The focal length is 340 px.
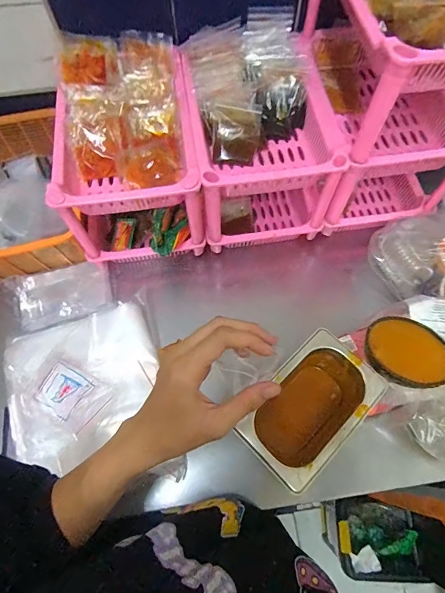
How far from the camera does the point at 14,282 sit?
58.0cm

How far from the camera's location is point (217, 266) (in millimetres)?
658

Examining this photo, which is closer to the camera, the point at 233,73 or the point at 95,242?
the point at 233,73

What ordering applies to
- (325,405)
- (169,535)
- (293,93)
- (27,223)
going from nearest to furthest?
(169,535), (325,405), (293,93), (27,223)

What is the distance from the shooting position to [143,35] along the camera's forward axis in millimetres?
552

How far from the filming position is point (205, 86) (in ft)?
1.728

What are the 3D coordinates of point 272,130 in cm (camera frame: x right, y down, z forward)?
(7.9, -26.1, 54.2)

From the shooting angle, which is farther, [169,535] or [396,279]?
[396,279]

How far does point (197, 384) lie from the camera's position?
10.11 inches

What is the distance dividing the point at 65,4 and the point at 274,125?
1.167 feet

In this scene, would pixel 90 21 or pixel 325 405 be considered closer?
pixel 325 405

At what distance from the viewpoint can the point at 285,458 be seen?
0.461 meters

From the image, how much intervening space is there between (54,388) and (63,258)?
0.715ft

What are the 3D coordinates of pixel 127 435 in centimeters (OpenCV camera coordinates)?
(-7.8, 11.5, 28.5)

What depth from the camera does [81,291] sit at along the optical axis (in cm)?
59.2

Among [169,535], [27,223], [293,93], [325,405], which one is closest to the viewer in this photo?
[169,535]

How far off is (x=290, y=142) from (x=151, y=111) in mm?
222

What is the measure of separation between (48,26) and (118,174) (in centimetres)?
25.8

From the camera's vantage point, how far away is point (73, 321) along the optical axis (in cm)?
55.7

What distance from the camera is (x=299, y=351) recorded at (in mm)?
450

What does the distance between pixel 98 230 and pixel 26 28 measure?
31.6 centimetres

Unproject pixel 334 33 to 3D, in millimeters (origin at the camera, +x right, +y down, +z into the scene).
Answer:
(193, -452, 593)

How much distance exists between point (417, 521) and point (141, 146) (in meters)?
1.147
